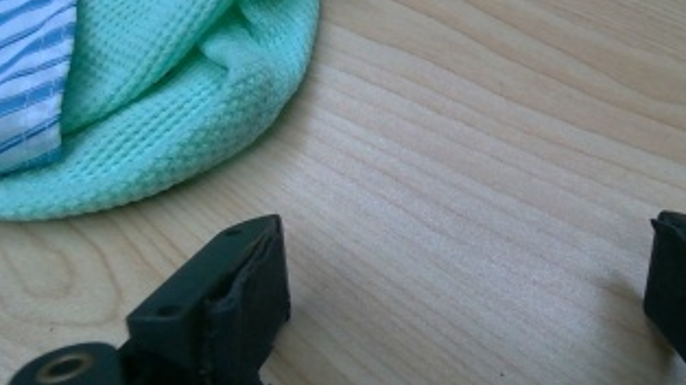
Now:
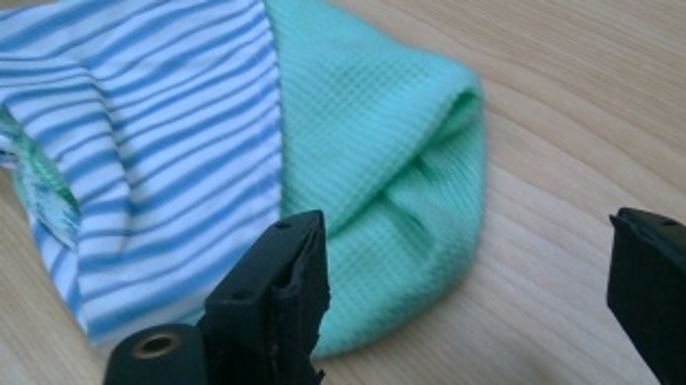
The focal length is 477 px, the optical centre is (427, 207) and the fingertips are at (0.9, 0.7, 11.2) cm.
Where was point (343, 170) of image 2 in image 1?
[151, 24]
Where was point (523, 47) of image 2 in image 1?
out of view
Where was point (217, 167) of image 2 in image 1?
out of view
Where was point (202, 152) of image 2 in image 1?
out of view
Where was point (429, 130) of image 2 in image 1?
out of view
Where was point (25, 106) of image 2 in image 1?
out of view
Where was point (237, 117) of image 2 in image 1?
out of view
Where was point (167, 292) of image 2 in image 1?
out of view
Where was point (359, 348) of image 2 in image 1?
[153, 196]
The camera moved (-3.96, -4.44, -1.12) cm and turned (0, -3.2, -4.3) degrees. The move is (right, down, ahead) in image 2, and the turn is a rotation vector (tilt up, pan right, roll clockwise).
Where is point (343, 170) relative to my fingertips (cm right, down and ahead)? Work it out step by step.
Match in image 1: (151, 24)
Lens distortion: small
Corrected for the turn = (151, 24) rotated by (0, 3.2, 4.3) degrees = (199, 11)
Shift in y = 11 - 170 = -159 px
Pixels from centre = 11 - 207 = -196 px
Depth = (focal length * move down - pixels from centre * move ahead) / shift = (477 * (-4.44) - (-196) * (-1.12)) / (-159) = (-2117.88 - 219.52) / (-159) = -2337.4 / (-159) = 14.7 cm
Right of the camera = (x - centre x) * depth / focal length = (343 - 427) * 14.7 / 477 = -2.6 cm
Down from the camera = (y - centre y) * depth / focal length = (170 - 207) * 14.7 / 477 = -1.1 cm
Offset = (right, down, depth) - fingertips = (-2.6, -1.1, 14.7) - (0.9, 0.7, 11.2) = (-3.5, -1.8, 3.5) cm
Is that point where the fingertips would close? no
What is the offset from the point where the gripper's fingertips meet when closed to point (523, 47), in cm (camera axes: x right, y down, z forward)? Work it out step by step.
Match in image 1: out of view, so can't triangulate
Depth by eye ~ 18.6 cm
Right of the camera = (x - centre x) * depth / focal length = (523 - 427) * 18.6 / 477 = 3.7 cm
Down from the camera = (y - centre y) * depth / focal length = (47 - 207) * 18.6 / 477 = -6.2 cm
Offset = (right, down, depth) - fingertips = (3.7, -6.2, 18.6) - (0.9, 0.7, 11.2) = (2.8, -6.9, 7.4) cm
Is that point where the fingertips would close? no
